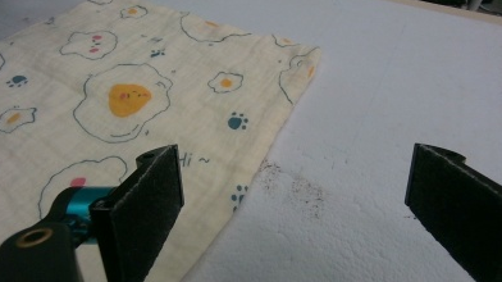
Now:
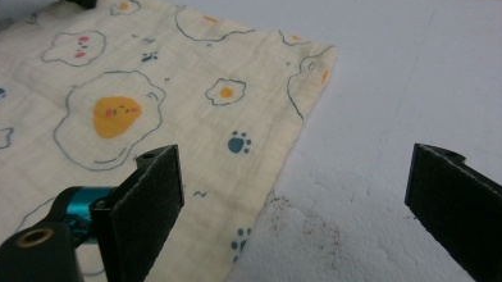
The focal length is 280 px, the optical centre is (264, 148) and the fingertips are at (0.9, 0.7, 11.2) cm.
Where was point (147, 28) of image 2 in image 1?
[155, 30]
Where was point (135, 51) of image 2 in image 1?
[144, 48]
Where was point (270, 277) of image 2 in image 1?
[264, 224]
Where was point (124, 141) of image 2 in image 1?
[137, 119]
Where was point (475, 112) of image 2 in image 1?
[436, 102]
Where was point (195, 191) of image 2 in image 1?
[200, 158]
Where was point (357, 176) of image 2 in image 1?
[338, 149]
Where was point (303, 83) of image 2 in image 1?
[292, 77]
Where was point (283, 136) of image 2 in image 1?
[275, 117]
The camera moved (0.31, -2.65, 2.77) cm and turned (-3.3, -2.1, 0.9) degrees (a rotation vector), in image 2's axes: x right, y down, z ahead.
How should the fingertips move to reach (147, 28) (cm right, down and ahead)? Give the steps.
Same point in image 1: (155, 30)
Lens distortion: small
With the camera's turn undone = (155, 30) rotated by (3.3, 2.1, -0.9) degrees = (162, 14)
Shift in x = 162 − 147 = 15 px
Pixels from centre = 162 − 264 = -102 px
Depth = (focal length × move right − pixels from centre × move ahead) ÷ shift = (280 × 0.31 − (-102) × 2.77) ÷ 15 = (86.8 − (-282.54)) ÷ 15 = 369.34 ÷ 15 = 24.6 cm
Right of the camera = (x − centre x) × depth ÷ focal length = (147 − 264) × 24.6 ÷ 280 = -10.3 cm
Down from the camera = (y − centre y) × depth ÷ focal length = (28 − 148) × 24.6 ÷ 280 = -10.5 cm
Offset = (right, down, depth) − fingertips = (-10.3, -10.5, 24.6) − (0.9, 0.7, 11.2) = (-11.2, -11.2, 13.4) cm
Would closing now pinch that exact spot? no
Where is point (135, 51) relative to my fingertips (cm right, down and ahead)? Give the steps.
Same point in image 1: (144, 48)
Lens distortion: small
With the camera's turn undone = (144, 48) rotated by (3.3, 2.1, -0.9) degrees = (152, 33)
Shift in y = 33 − 51 = -18 px
Pixels from centre = 33 − 148 = -115 px
Depth = (focal length × move down − pixels from centre × move ahead) ÷ shift = (280 × (-2.65) − (-115) × 2.77) ÷ (-18) = (-742 − (-318.55)) ÷ (-18) = -423.45 ÷ (-18) = 23.5 cm
Right of the camera ≈ -11.0 cm
Down from the camera ≈ -8.2 cm
Offset = (right, down, depth) − fingertips = (-11.0, -8.2, 23.5) − (0.9, 0.7, 11.2) = (-11.9, -8.9, 12.3) cm
Would closing now pinch that exact spot? no
